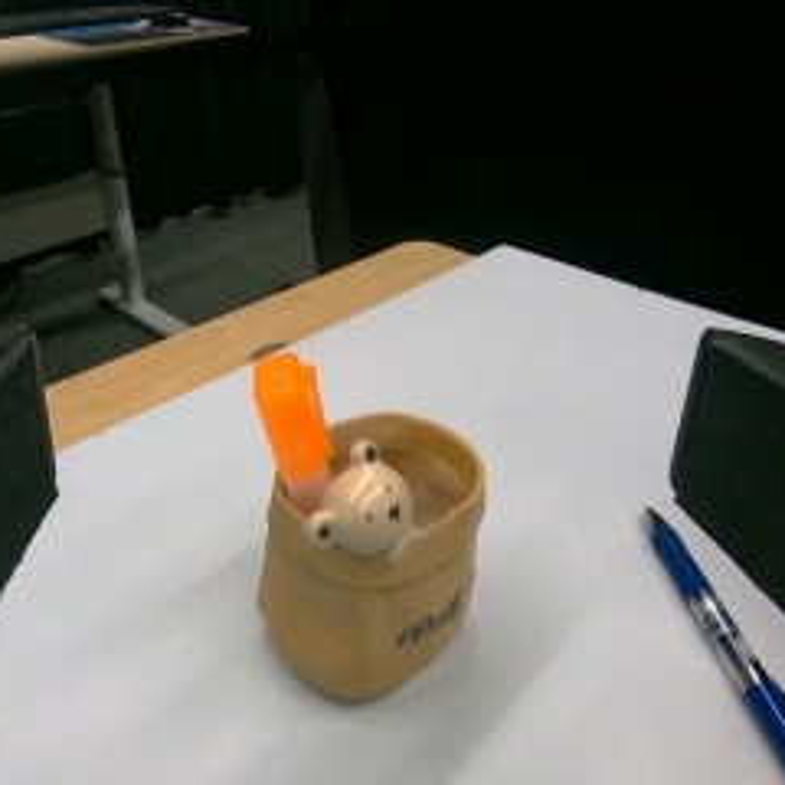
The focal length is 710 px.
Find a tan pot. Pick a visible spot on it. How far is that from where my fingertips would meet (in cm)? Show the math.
Where the fingertips would meet: pixel (373, 406), depth ≈ 11.2 cm
Tan pot: pixel (361, 613), depth ≈ 23.8 cm
Ahead = object depth - fingertip depth = 23.8 - 11.2 = 12.6 cm
Right of the fingertips ≈ 0.7 cm
Down from the fingertips ≈ 7.2 cm
Distance = √(ahead² + right² + down²) = √(12.6² + 0.7² + 7.2²) = 14.5 cm
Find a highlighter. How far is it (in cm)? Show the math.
Pixel: (282, 377)
Opposite edges: (268, 438), (326, 425)
Size in the image = √((326 - 268)² + (438 - 425)²) = 59 px
True size ≈ 1.9 cm
Distance from the camera = focal length · true size / size in the image = 710 · 1.9 / 59 = 22.9 cm
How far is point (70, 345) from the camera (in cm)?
180.9
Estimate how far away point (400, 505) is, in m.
0.212
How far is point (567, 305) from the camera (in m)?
0.531
